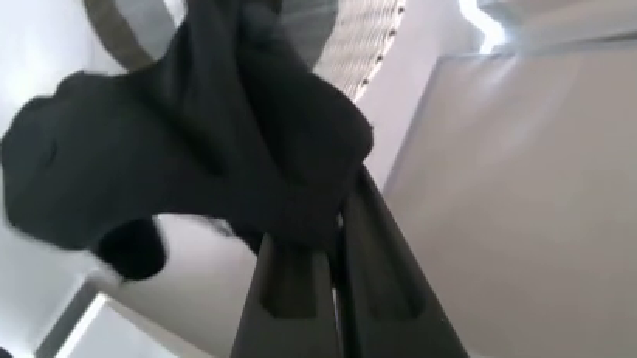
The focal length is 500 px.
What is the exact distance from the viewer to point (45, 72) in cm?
81.8

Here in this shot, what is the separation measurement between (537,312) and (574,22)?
92.5cm

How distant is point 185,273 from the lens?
3.238 ft

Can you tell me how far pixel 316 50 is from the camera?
800 millimetres

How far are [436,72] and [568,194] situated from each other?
0.55 m

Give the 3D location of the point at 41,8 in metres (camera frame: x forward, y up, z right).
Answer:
(0.810, 0.289, -0.470)

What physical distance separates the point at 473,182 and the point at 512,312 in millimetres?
326

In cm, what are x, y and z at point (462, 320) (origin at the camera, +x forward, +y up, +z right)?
(104.3, -28.6, 28.9)

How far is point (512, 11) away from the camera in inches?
62.05

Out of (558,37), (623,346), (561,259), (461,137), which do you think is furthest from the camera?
(558,37)

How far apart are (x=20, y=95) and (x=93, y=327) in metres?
0.40

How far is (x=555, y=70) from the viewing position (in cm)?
126.6

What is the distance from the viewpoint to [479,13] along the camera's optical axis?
1.60m

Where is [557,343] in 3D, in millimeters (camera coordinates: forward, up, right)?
(930, -294, 424)

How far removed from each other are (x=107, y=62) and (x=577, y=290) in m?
0.95

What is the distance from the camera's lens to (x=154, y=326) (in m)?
0.81

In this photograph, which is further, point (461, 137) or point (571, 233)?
point (461, 137)

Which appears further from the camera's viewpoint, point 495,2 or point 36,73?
point 495,2

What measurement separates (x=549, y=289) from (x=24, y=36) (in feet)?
3.43

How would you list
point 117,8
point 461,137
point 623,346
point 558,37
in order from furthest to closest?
point 558,37 → point 461,137 → point 623,346 → point 117,8

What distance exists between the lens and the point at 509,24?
1.61m

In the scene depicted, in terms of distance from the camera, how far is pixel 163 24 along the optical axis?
2.187 ft

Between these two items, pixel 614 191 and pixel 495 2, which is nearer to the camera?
pixel 614 191
